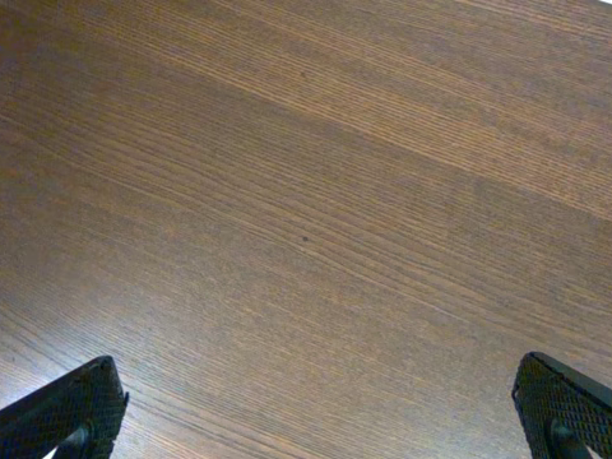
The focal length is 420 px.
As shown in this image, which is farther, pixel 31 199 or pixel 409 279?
pixel 31 199

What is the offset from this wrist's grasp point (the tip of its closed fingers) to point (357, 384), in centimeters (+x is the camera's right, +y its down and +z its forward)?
(3.6, 8.4, 21.8)

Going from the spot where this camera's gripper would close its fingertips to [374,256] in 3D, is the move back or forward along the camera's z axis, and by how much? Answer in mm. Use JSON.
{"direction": "forward", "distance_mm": 219}

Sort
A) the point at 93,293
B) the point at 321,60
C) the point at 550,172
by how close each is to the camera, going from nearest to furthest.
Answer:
the point at 550,172 → the point at 321,60 → the point at 93,293

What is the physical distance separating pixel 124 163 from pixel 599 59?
37.9cm

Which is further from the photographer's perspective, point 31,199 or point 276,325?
point 31,199

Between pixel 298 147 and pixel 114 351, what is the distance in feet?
0.739

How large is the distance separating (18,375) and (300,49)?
361 mm

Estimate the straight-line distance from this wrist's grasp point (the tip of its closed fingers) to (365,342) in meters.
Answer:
0.228

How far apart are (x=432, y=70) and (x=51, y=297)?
0.362m

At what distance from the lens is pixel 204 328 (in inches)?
13.15

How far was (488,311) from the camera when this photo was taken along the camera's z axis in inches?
11.79

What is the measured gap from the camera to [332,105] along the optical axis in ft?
1.064

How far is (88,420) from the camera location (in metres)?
0.084

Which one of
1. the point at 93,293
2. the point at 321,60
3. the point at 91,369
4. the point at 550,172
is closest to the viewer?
the point at 91,369

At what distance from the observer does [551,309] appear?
0.959ft

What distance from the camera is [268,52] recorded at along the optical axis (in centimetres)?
33.4

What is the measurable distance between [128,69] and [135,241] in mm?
145

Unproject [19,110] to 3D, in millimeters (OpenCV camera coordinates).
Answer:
(-249, -104, 369)

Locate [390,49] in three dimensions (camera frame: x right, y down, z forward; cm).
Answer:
(6.6, -14.0, 31.8)

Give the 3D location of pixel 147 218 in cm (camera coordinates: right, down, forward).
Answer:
(-13.0, -0.9, 34.5)

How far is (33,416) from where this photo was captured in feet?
0.227

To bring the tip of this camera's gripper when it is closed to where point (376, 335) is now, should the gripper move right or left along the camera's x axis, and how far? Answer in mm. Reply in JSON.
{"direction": "right", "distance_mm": 51}

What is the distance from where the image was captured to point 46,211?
0.361 m

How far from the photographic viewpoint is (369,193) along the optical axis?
1.040 ft

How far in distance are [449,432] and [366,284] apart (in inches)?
4.92

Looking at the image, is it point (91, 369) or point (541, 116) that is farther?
point (541, 116)
